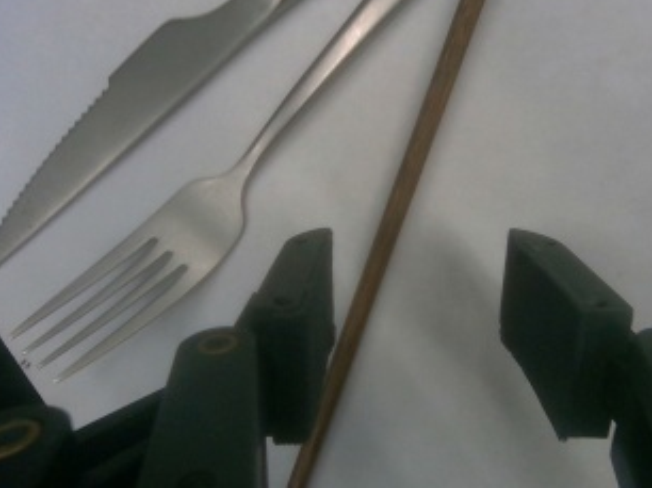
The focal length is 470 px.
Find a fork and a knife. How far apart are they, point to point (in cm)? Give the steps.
Fork: pixel (171, 252), depth ≈ 13.2 cm
Knife: pixel (192, 45), depth ≈ 13.3 cm
Offset in the image plane ≈ 6.0 cm
Depth offset = 13.3 - 13.2 = 0.1 cm
Total distance = √(offset in the image plane² + depth offset²) = √(6.0² + 0.1²) = 6.0 cm
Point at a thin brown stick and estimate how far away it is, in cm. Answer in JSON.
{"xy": [471, 1], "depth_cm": 13.0}
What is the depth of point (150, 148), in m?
0.134
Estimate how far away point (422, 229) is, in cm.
13.1
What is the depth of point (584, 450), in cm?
12.7
